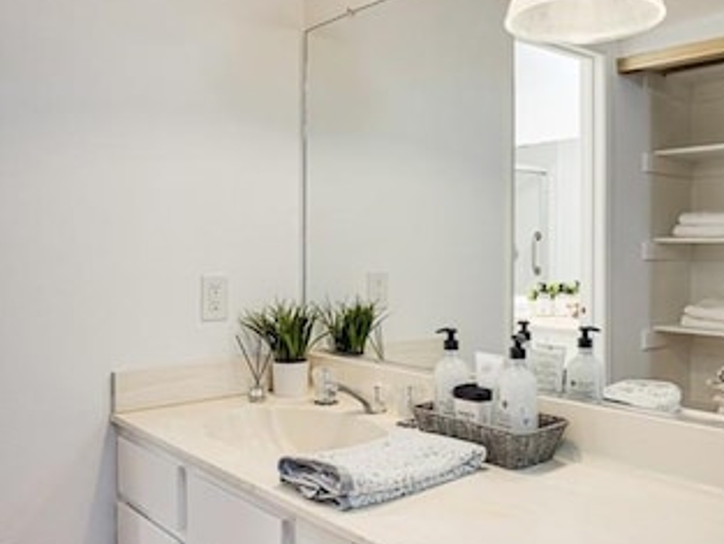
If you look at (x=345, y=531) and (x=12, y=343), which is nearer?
(x=345, y=531)

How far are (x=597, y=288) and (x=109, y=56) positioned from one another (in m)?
1.27

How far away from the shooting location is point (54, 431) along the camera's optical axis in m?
1.64

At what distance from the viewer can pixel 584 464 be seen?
1340mm

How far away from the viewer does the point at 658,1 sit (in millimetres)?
1256

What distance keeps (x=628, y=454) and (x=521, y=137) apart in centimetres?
75

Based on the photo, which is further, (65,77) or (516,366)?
(65,77)

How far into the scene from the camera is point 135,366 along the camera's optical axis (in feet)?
5.78

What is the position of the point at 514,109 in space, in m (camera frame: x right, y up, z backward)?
(0.37, 0.39, -1.64)

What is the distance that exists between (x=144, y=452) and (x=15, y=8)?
105 cm

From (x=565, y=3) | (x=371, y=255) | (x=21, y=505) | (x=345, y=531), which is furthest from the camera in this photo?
(x=371, y=255)

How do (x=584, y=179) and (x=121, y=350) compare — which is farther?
(x=121, y=350)

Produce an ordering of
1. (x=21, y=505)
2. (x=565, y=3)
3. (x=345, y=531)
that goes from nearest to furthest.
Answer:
1. (x=345, y=531)
2. (x=565, y=3)
3. (x=21, y=505)

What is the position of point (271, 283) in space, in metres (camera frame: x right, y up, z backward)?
(-0.26, -0.03, -2.02)

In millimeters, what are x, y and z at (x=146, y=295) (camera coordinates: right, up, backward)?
(-547, -58, -1775)

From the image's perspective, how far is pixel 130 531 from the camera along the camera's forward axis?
1657 millimetres

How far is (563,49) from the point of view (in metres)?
1.46

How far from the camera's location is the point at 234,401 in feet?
6.17

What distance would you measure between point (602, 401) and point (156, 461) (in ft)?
3.16

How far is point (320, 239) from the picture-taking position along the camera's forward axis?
2060 mm

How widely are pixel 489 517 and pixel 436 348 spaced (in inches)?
29.7

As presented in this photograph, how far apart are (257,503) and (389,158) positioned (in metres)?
1.09

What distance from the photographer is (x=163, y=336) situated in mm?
1808
